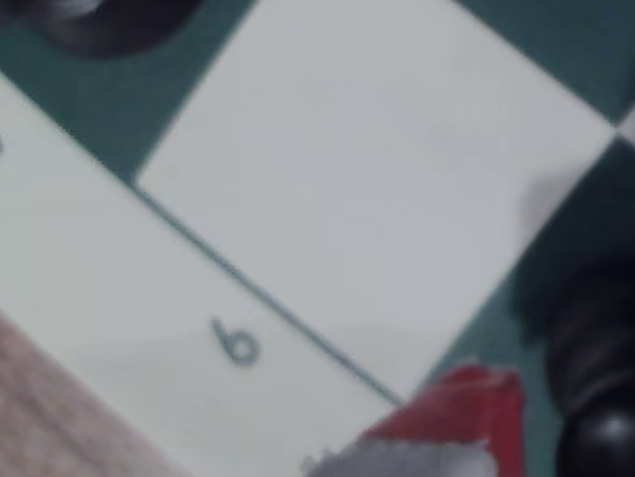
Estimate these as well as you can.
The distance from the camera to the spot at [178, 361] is one hundred forty-five millimetres.
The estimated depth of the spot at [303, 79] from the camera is one hundred thirty-seven millimetres.
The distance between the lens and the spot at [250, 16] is one hundred thirty-seven millimetres.
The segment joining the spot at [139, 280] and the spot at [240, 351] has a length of fourteen millimetres.
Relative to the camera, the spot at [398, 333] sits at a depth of one hundred thirty-eight millimetres.
